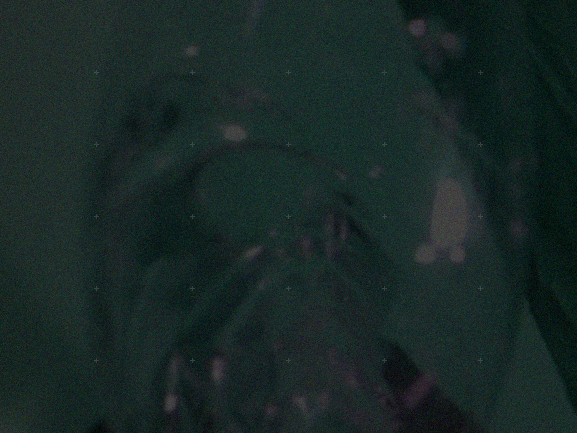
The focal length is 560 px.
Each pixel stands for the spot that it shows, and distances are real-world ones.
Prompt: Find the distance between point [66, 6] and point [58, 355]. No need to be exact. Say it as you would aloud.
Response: Fifteen centimetres.

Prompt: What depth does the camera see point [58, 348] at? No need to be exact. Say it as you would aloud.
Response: Nineteen centimetres.

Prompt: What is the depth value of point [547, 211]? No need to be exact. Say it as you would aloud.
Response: Thirty-nine centimetres.

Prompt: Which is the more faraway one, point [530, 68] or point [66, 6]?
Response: Point [530, 68].

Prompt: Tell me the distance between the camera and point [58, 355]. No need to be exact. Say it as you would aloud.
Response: Eighteen centimetres.

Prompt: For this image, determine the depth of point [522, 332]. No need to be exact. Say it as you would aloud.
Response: Thirty-six centimetres.

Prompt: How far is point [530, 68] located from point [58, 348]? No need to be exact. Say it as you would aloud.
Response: Thirty-four centimetres.

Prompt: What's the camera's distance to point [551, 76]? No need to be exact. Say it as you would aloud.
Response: Thirty-seven centimetres.

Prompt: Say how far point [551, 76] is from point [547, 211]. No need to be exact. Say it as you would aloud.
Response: Nine centimetres.

